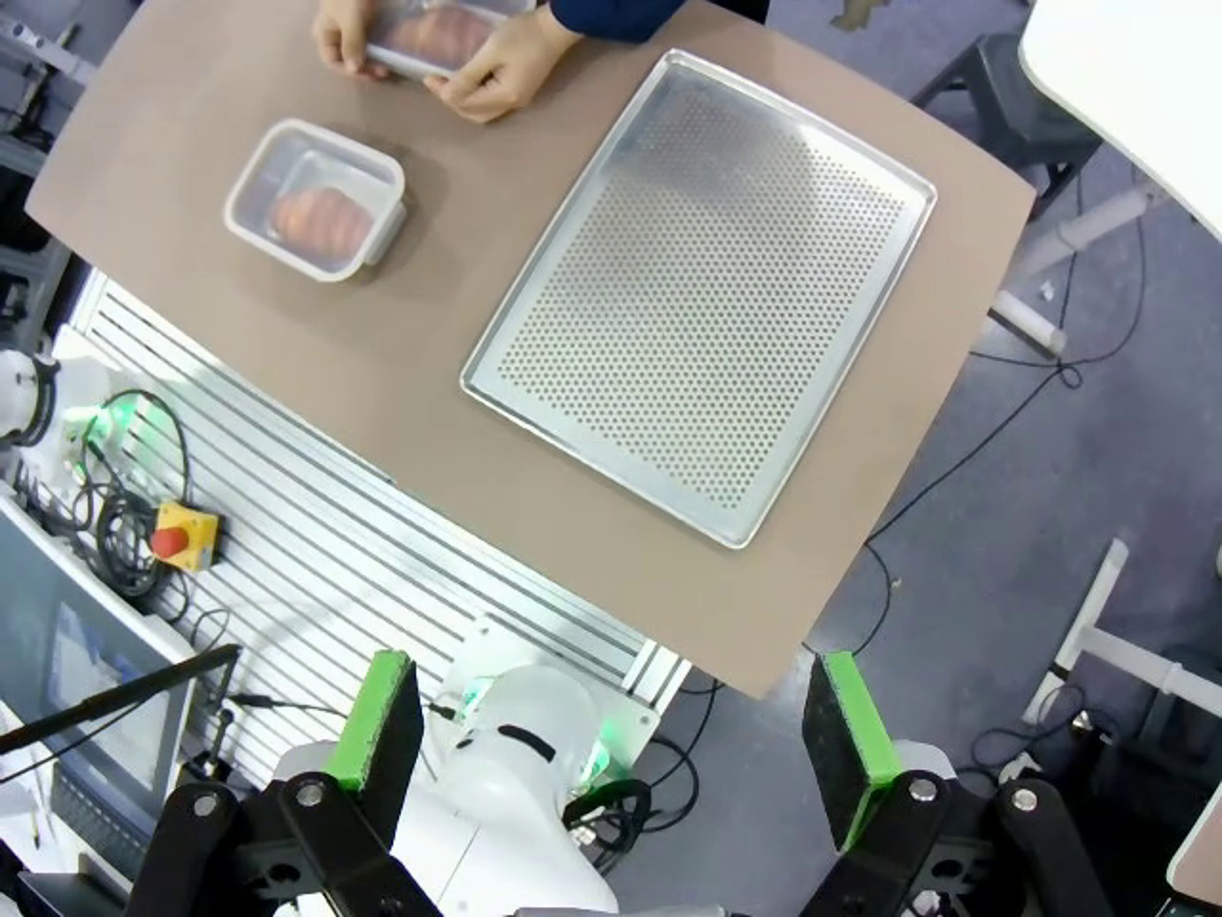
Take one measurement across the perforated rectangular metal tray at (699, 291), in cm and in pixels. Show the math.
Real size ≈ 30.9 cm
Edge pixels: (559, 206), (844, 374)
Size in the image = √((844 - 559)² + (374 - 206)²) = 331 px
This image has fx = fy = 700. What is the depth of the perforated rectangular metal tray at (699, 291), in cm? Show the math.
Depth = focal length · real size / size in the image = 700 · 30.9 / 331 = 65.3 cm
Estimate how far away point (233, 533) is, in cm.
81.8
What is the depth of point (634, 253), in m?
0.630
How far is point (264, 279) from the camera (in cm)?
66.6
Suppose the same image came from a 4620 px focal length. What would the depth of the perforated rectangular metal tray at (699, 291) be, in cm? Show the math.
Depth = focal length · real size / size in the image = 4620 · 30.9 / 331 = 431.3 cm
